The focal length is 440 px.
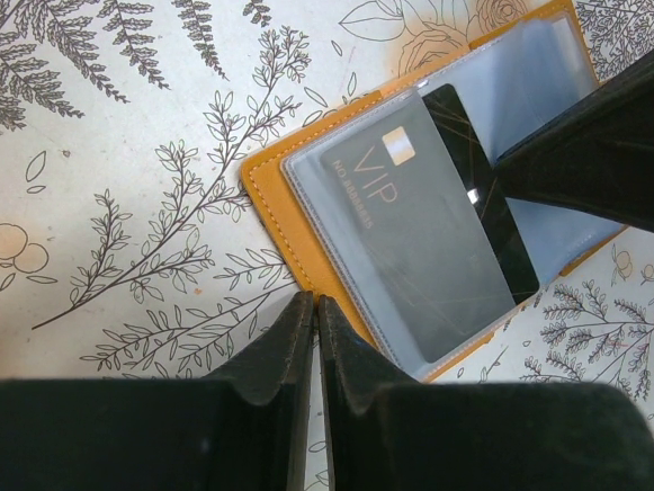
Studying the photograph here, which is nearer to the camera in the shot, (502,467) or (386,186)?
(502,467)

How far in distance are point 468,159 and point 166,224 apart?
0.352 ft

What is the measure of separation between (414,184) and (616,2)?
14.2 cm

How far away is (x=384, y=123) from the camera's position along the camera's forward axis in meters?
0.151

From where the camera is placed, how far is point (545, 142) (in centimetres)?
14.4

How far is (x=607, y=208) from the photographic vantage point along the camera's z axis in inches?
5.53

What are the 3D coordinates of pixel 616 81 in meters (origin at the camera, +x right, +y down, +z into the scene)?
(0.088, -0.050, 0.134)

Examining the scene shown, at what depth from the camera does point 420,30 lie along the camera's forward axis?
0.164 meters

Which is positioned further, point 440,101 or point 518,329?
point 518,329

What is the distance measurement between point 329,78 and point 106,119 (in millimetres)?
72

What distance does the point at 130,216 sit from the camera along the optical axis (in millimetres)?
130

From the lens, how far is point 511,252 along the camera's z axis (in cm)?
17.0

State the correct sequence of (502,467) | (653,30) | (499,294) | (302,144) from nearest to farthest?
(502,467)
(302,144)
(499,294)
(653,30)

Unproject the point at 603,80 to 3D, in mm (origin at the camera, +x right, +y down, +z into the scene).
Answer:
(126, -75, 201)

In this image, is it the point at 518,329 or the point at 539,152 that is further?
the point at 518,329

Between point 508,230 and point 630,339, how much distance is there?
0.354ft

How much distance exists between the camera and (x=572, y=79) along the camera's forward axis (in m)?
0.180

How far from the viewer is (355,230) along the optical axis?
5.88 inches

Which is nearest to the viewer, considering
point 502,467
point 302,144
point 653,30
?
point 502,467

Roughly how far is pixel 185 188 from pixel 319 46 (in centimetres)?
6.6

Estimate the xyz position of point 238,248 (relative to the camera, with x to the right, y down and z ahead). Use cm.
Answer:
(-2.9, 0.1, 14.2)

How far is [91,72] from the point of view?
4.89 inches

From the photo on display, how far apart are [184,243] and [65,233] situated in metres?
0.033
